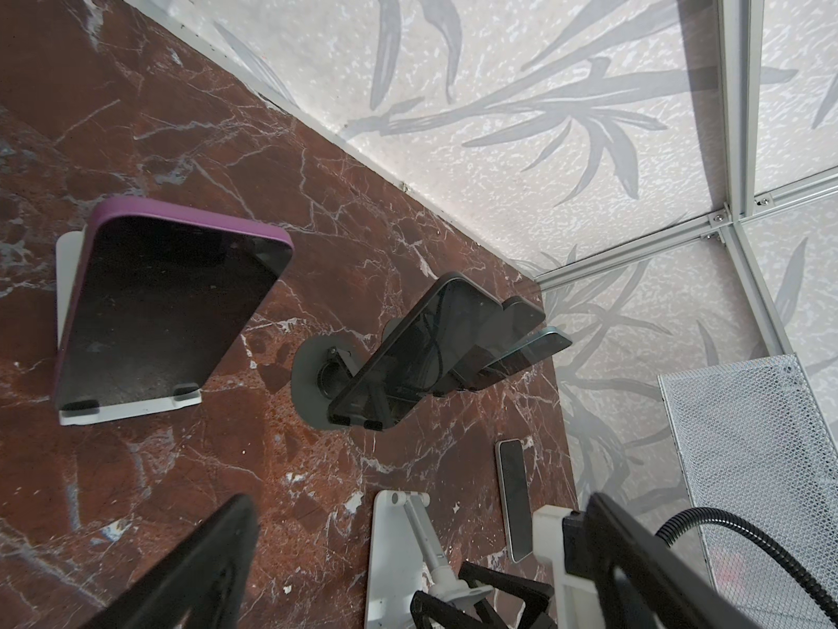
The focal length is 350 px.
[INFO] the purple-cased phone located at (164, 304) relative offset (hand frame): 11 cm left, then 2 cm up, then 8 cm forward.
